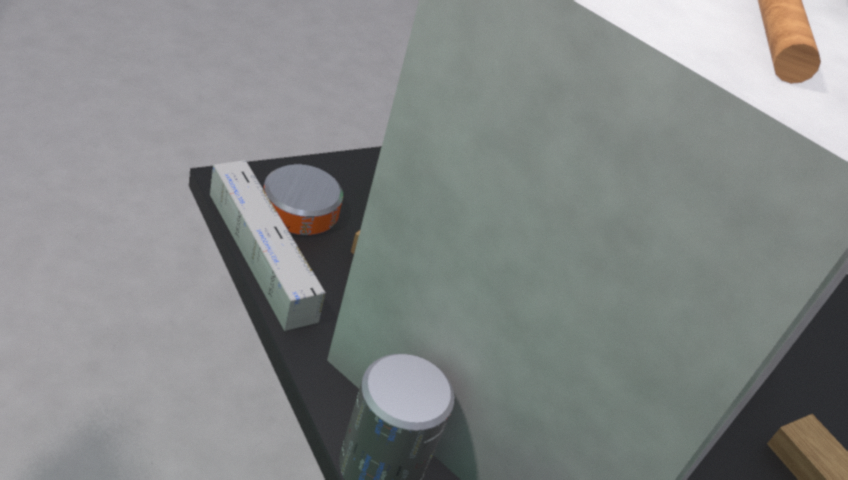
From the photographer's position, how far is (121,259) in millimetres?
1861

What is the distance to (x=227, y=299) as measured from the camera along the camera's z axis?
1849 millimetres

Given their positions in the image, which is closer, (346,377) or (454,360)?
(454,360)

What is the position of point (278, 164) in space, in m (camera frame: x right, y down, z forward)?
(-0.168, -0.087, 1.041)

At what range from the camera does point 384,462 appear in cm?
70.4

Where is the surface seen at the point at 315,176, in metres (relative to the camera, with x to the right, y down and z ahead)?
(-0.119, -0.069, 0.984)

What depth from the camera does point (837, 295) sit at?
1110 mm

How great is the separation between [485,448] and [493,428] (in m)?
0.027

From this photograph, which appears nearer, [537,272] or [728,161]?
[728,161]

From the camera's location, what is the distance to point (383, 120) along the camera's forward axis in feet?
8.072

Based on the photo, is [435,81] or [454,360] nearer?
[435,81]

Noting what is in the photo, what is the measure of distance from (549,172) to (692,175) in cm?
9.9

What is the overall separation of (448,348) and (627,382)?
0.162 metres

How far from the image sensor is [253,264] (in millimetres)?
897

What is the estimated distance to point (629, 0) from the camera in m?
0.545

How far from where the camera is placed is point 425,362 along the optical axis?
722 mm

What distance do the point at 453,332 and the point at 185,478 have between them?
0.982 meters
